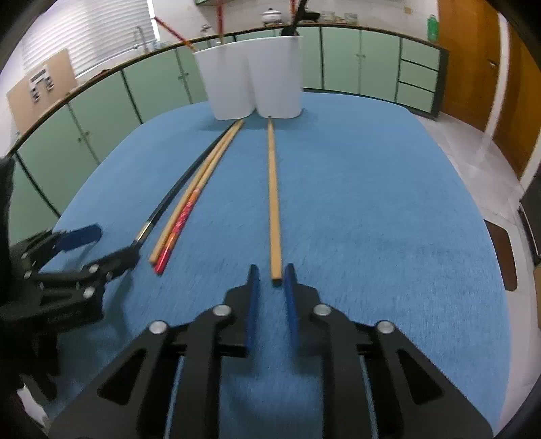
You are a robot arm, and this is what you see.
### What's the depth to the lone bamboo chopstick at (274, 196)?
About 16.6 cm

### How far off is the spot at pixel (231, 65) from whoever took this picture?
About 21.6 cm

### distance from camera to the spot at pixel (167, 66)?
About 109.0 cm

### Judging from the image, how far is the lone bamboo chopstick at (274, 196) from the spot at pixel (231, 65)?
About 20.3 cm

